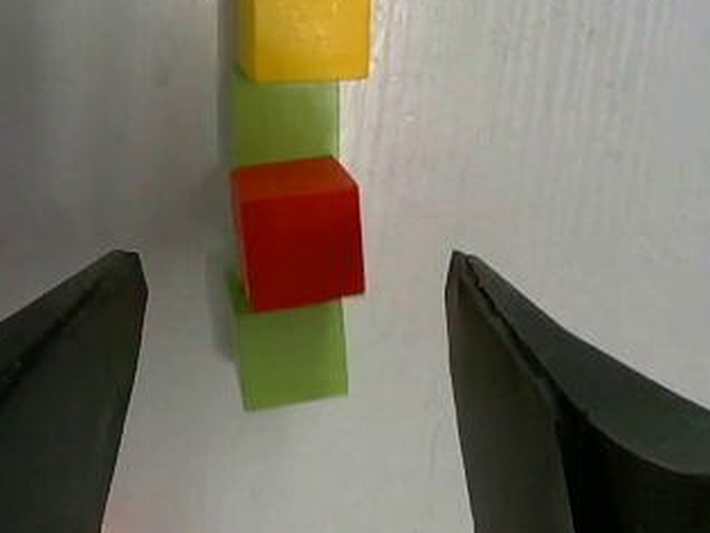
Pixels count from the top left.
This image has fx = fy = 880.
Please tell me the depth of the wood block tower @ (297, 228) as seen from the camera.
~18.2 centimeters
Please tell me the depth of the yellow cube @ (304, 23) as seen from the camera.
~17.9 centimeters
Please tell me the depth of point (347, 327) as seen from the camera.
~23.5 centimeters
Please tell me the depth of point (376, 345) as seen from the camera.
~23.9 centimeters
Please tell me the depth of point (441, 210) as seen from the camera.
~22.9 centimeters
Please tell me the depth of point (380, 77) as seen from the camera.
~21.3 centimeters
